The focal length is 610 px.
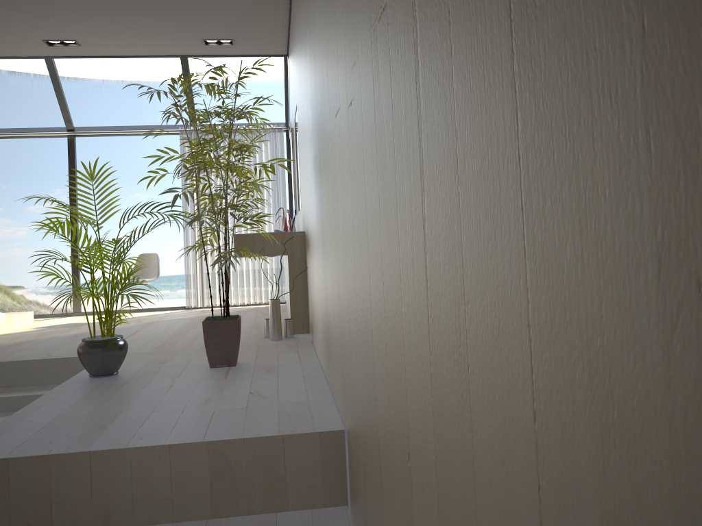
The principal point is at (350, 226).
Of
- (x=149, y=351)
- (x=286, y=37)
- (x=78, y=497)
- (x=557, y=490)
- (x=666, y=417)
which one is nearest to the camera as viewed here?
(x=666, y=417)

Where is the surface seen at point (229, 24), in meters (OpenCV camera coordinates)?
(-1.13, -1.88, 5.64)

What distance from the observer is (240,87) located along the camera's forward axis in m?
17.4

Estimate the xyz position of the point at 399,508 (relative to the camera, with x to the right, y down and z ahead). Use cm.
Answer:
(9, 55, 119)

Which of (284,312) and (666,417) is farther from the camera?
(284,312)

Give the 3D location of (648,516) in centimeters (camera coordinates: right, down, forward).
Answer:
(18, 18, 37)

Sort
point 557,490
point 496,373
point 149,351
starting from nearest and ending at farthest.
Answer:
point 557,490 < point 496,373 < point 149,351

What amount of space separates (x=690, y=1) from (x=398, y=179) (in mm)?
757

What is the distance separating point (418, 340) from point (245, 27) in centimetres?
531

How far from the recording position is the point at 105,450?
2037mm

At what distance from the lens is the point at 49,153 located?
15939 mm

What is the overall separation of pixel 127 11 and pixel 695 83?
221 inches

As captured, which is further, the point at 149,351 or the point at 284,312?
the point at 284,312

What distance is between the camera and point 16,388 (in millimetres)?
3906

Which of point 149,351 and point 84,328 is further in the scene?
point 84,328

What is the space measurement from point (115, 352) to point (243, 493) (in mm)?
1478

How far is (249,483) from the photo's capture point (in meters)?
2.09

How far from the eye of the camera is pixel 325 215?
8.69 ft

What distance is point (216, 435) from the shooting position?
7.02 ft

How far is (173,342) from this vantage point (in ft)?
14.6

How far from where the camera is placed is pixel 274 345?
4.09m

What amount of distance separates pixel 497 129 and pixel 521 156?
0.21 feet

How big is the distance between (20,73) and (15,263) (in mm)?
4887
